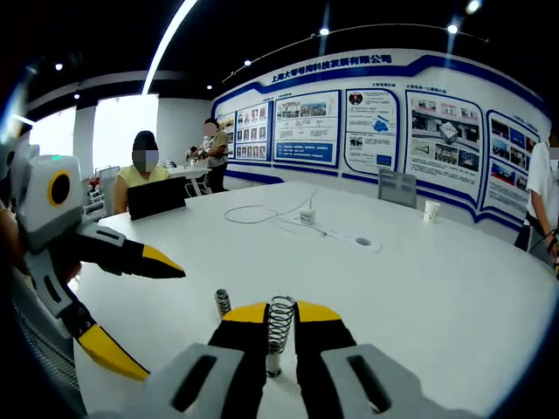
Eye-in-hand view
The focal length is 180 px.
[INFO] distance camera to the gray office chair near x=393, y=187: 61 inches
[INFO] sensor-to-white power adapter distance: 20 inches
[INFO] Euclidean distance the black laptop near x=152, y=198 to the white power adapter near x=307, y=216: 20 inches
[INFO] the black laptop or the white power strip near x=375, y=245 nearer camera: the white power strip
